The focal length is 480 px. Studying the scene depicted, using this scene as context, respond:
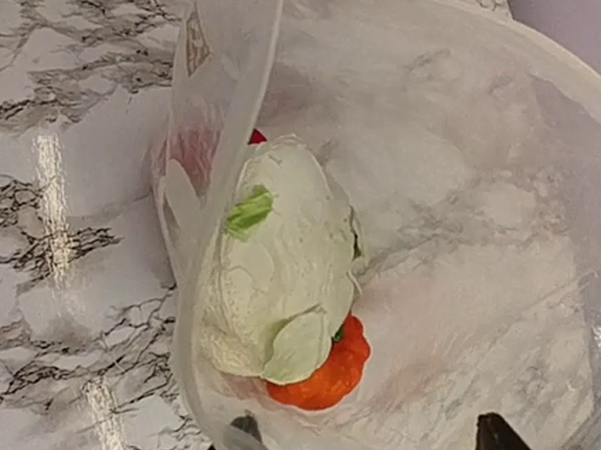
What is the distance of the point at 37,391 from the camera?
0.253 m

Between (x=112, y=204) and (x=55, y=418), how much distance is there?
0.460ft

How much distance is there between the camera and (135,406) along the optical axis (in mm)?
283

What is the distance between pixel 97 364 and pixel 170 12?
0.826 feet

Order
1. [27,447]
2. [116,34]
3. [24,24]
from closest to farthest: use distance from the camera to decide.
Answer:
[27,447], [24,24], [116,34]

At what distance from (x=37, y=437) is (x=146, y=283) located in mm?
124

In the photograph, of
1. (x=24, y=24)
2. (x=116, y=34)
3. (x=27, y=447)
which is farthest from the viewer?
(x=116, y=34)

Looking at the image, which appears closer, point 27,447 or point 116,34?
point 27,447

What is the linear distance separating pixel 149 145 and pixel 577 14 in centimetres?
58.1

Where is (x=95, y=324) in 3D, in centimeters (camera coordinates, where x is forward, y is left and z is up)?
(27.8, 12.9, -6.3)

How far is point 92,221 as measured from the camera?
0.286 metres

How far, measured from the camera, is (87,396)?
0.268 meters

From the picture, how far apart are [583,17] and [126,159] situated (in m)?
0.598

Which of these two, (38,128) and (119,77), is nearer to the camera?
(38,128)

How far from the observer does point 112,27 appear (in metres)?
0.303

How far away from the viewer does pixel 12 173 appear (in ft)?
0.857

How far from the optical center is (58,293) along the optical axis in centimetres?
26.9

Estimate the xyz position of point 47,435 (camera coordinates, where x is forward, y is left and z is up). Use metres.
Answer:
(0.250, 0.158, -0.130)

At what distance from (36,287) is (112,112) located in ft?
0.406

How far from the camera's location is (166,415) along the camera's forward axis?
0.958ft

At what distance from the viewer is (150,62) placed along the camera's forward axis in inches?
12.46

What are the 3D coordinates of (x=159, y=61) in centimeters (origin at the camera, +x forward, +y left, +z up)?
(32.0, 10.3, 11.5)
